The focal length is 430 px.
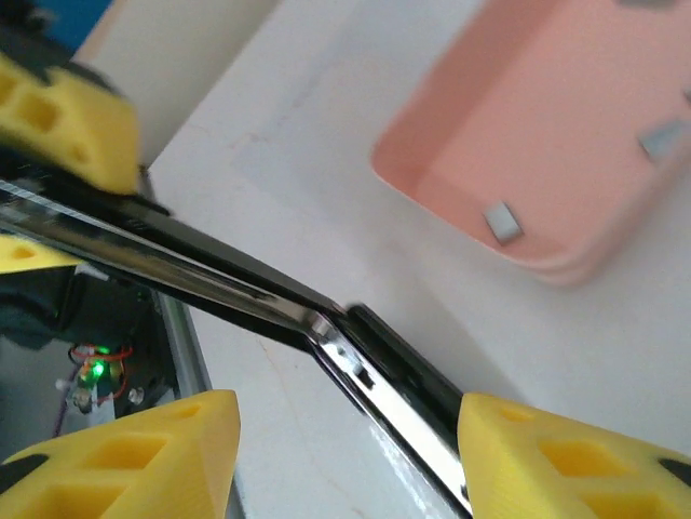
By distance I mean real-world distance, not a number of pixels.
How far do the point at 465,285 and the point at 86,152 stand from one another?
17.6cm

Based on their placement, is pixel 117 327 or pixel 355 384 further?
pixel 117 327

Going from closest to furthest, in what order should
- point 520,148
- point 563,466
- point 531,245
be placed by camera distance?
point 563,466 → point 531,245 → point 520,148

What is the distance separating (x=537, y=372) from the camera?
0.602 ft

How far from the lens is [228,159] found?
0.439 metres

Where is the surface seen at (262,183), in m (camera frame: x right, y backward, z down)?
(-0.072, -0.381, -0.068)

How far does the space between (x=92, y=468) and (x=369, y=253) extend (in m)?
0.217

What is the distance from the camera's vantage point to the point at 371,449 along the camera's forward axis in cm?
21.6

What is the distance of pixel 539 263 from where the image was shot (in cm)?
19.4

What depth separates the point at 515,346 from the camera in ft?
0.634

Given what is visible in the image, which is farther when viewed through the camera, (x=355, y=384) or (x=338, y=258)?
(x=338, y=258)

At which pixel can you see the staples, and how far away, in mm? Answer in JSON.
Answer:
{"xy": [502, 222], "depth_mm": 216}

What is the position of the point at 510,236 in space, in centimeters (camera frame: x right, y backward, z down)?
(8.3, -21.1, -1.2)

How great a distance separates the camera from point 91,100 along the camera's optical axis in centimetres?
13.3

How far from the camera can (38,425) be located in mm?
446

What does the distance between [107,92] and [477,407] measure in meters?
0.148

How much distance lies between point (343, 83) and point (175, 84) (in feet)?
1.096

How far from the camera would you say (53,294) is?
0.321m
